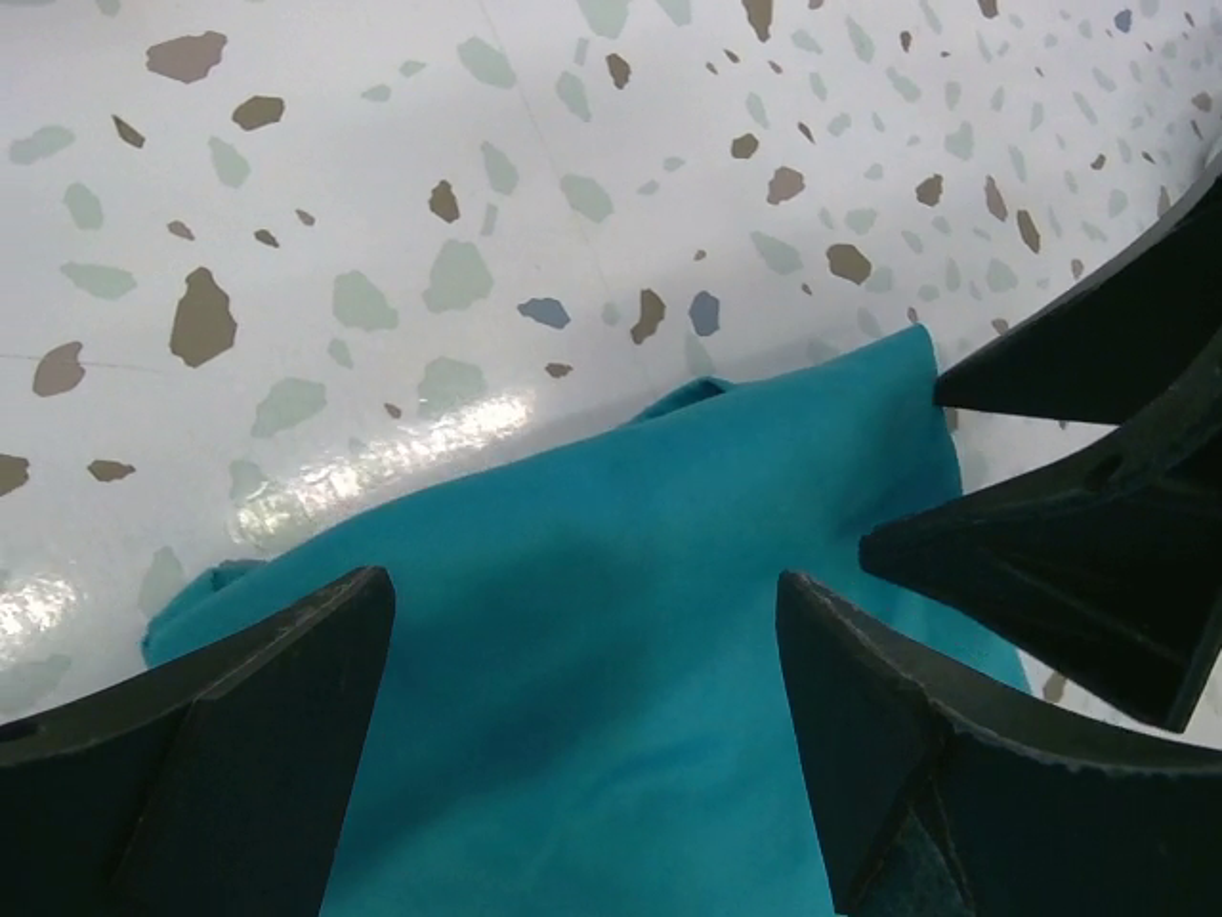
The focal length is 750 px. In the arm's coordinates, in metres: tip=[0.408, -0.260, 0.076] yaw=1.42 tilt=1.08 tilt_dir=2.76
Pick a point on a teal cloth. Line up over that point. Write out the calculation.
Teal cloth: pixel (579, 749)
Where the gripper would land: (539, 590)
Error right in the image: about 0.015 m
Error up in the image: about -0.039 m
Image right, in the arm's axes = (cos(yaw), sin(yaw)) = (cos(1.42), sin(1.42)) = (0.150, 0.989)
Image up, in the arm's axes = (-sin(yaw), cos(yaw)) = (-0.989, 0.150)
Move = error right * image right + error up * image up = 0.015 * (0.150, 0.989) + (-0.039) * (-0.989, 0.150) = (0.041, 0.009) m
Goal = tip + move = (0.408, -0.260) + (0.041, 0.009) = (0.449, -0.251) m
Distance to move = sqrt(0.041^2 + 0.009^2) = 0.042 m
Already lined up (within 0.02 m)? 0.042 >= 0.02, so no
